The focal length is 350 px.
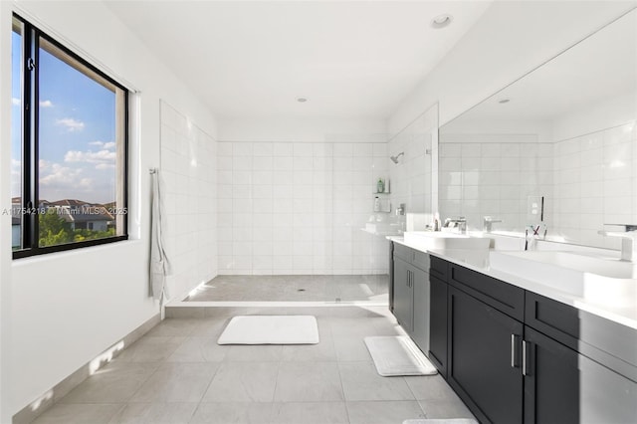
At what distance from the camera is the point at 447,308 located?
2.19 metres

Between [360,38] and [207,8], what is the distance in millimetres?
1239

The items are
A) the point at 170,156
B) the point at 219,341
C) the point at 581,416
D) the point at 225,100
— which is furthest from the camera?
the point at 225,100

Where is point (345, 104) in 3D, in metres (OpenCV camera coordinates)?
(0.37, -1.46, 4.72)

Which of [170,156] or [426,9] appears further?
[170,156]

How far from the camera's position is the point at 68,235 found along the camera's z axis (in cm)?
230

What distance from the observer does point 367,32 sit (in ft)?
9.36

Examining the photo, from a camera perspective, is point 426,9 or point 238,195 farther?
point 238,195

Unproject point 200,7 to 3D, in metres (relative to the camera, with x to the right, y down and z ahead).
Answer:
(-0.86, -1.49, 2.53)

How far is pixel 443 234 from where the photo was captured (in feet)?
10.3

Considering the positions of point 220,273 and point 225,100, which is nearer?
point 225,100

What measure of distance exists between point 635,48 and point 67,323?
3.22m

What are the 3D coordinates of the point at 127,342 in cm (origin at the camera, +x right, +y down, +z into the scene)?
(-157, 108, 287)

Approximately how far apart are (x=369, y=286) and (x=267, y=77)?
2.58 m

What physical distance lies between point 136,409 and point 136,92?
8.13ft

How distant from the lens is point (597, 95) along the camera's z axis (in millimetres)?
1646

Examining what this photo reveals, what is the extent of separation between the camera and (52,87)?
7.13 feet

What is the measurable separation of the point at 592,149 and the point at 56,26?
3013mm

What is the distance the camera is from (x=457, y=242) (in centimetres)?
259

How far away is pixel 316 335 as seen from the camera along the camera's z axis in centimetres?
316

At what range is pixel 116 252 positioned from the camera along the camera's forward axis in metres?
2.67

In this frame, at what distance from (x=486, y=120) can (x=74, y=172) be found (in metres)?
2.95

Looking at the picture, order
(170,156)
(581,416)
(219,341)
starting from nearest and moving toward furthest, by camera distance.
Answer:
(581,416) → (219,341) → (170,156)
